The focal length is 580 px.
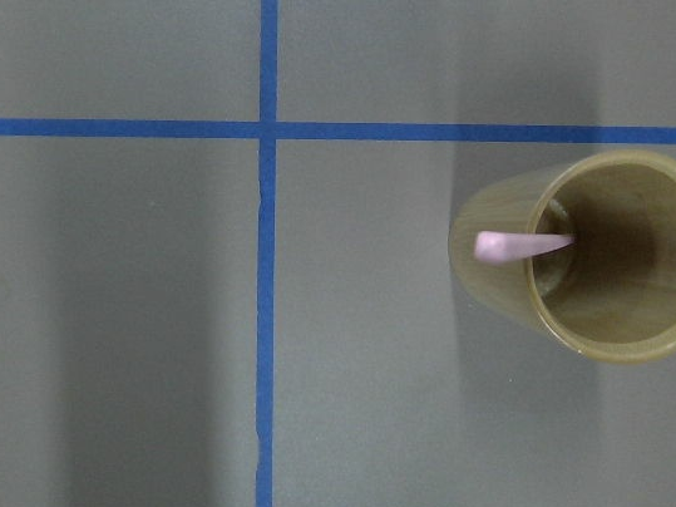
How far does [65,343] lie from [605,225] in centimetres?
31.1

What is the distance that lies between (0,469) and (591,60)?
42.8 cm

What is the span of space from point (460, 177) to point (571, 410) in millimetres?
157

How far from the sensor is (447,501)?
35.8cm

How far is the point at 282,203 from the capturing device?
0.342 m

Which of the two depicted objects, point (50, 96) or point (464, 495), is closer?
point (50, 96)

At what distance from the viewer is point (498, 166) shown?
34.6 cm

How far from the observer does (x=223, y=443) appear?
1.147ft

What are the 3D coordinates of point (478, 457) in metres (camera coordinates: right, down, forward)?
(0.085, 0.124, 0.357)

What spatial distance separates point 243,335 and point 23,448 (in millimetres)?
148

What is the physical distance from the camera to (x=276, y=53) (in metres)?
0.336

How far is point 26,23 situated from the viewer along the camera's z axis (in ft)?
1.076

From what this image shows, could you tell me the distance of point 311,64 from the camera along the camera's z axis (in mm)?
337

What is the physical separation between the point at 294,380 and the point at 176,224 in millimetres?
117

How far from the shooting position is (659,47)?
0.346 m

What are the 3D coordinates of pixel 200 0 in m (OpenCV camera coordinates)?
(-0.080, -0.147, 0.332)

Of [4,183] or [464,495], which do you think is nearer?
[4,183]

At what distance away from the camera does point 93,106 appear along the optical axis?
33.3cm

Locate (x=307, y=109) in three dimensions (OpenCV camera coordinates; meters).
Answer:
(-0.018, -0.085, 0.339)

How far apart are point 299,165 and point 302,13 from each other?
3.48 inches
